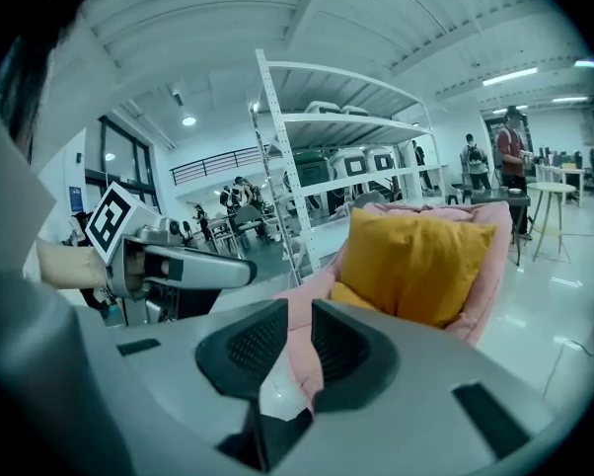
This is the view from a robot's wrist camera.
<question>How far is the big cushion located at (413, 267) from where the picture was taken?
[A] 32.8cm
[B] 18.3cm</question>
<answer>A</answer>
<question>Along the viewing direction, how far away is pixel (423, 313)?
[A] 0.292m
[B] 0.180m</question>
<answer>A</answer>
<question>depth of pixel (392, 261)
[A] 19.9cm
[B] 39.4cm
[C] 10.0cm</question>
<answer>B</answer>
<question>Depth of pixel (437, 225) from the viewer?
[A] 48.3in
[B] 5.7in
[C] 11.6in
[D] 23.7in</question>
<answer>C</answer>
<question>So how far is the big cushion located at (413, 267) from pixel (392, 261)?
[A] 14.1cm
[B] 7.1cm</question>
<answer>B</answer>
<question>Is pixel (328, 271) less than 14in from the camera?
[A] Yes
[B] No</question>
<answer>B</answer>
